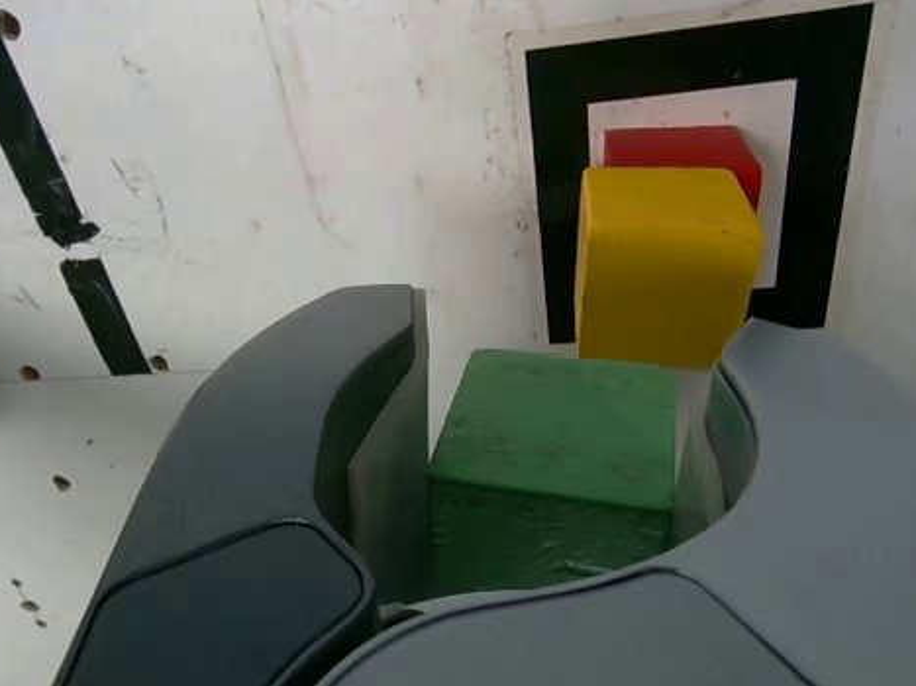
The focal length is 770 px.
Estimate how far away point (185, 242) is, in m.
0.293
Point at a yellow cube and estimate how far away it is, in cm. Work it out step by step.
Pixel: (671, 238)
Endpoints: (579, 261), (755, 271)
Apparent size = √((755 - 579)² + (271 - 261)²) = 176 px
True size ≈ 4.2 cm
Depth = focal length · true size / apparent size = 770 · 4.2 / 176 = 18.4 cm
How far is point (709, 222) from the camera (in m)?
0.187
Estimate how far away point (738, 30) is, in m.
0.223
